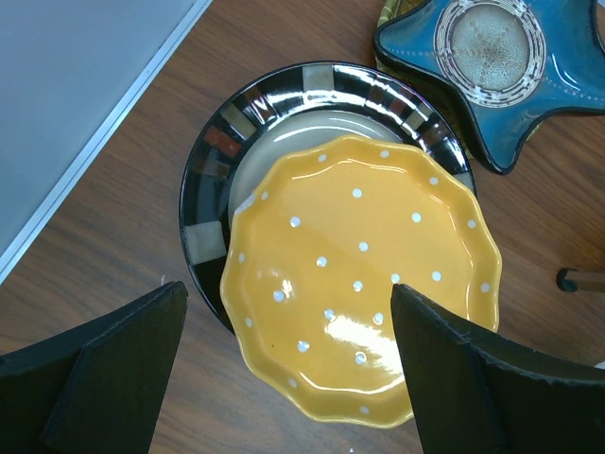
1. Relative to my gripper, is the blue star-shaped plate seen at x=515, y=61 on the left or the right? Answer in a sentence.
For alignment with the blue star-shaped plate seen at x=515, y=61, the direction of travel is right.
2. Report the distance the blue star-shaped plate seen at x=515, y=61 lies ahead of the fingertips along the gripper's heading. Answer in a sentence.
Depth-wise, along the approach, the blue star-shaped plate seen at x=515, y=61 lies in front of the fingers by 9.3 in.
